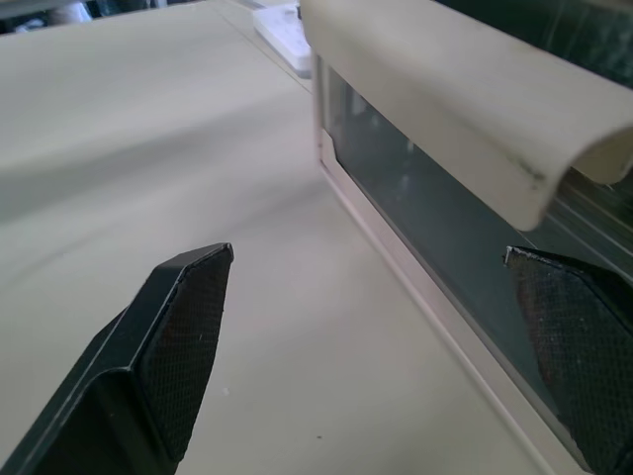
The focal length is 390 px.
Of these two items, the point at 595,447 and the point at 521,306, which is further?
the point at 521,306

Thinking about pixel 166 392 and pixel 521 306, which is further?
pixel 521 306

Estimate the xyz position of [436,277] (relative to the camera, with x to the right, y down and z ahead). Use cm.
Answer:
(7.1, 2.3, 22.3)

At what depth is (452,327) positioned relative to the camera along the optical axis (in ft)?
0.71

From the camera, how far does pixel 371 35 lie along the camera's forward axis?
0.467ft

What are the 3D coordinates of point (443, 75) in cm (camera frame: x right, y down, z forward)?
(3.8, -4.7, 11.2)

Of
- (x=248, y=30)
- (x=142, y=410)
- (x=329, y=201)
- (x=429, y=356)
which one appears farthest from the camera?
(x=248, y=30)

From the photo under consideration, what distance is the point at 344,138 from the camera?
26.7cm

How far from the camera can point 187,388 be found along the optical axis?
0.232 feet

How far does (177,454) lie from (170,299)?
2.7 centimetres

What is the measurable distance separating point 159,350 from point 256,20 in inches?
22.50

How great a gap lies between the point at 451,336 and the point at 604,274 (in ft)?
0.51

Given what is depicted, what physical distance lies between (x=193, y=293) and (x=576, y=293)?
7.3 centimetres

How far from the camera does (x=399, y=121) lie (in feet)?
0.42

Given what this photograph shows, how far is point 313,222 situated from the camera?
293 mm

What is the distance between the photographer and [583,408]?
0.230 feet

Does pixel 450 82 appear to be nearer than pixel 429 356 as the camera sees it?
Yes

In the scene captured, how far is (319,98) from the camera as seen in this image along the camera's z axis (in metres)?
0.26

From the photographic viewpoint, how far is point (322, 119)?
280 mm

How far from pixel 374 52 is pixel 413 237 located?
0.403 ft

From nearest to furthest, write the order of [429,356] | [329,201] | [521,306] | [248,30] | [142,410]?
[142,410] < [521,306] < [429,356] < [329,201] < [248,30]

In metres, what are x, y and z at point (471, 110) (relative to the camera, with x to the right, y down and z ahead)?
(0.040, -0.032, 0.098)

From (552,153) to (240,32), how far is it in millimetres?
571
